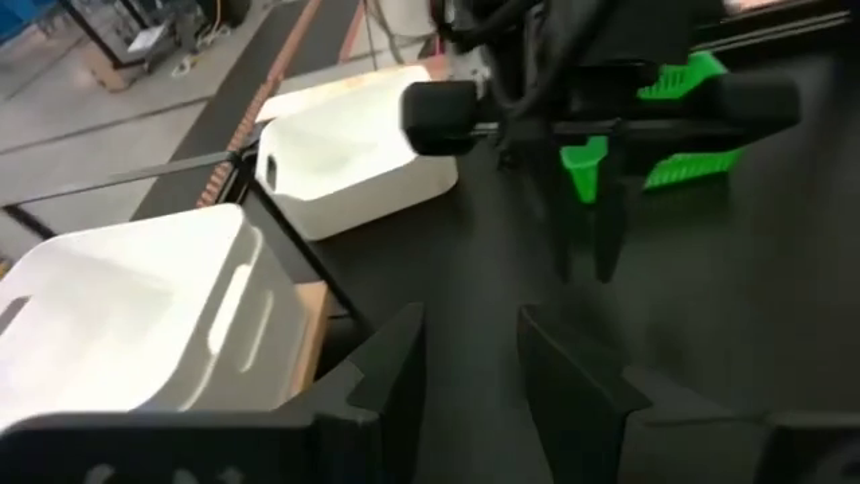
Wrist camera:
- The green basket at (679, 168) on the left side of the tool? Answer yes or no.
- No
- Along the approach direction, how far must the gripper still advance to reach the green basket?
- 27.0 cm
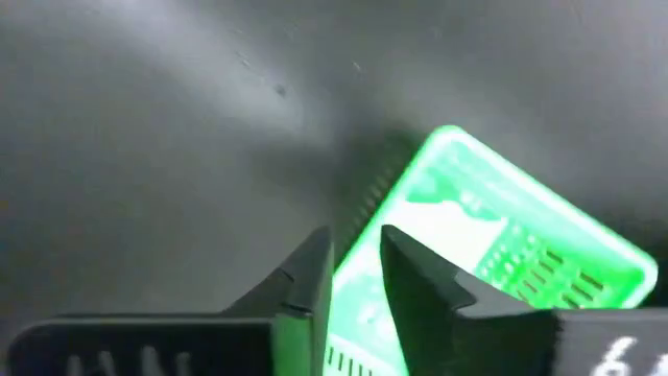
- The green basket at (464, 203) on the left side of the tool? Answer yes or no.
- No
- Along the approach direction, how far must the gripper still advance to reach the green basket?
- 8.7 cm
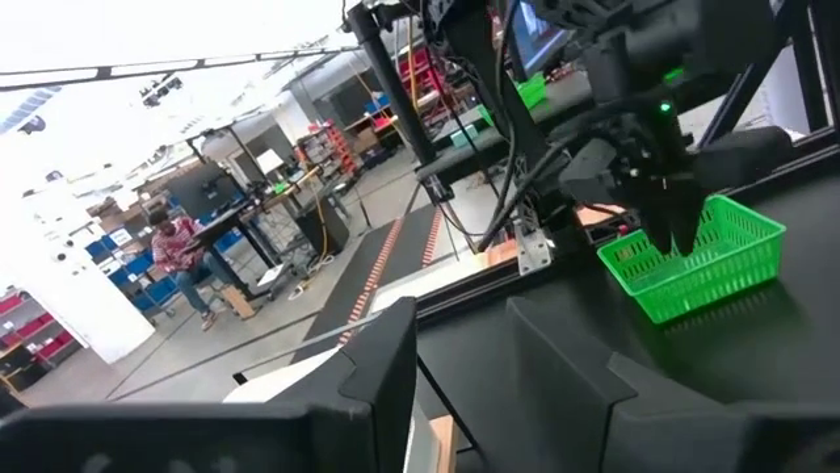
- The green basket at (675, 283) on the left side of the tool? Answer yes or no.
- No
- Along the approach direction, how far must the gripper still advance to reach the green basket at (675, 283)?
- 28.5 cm
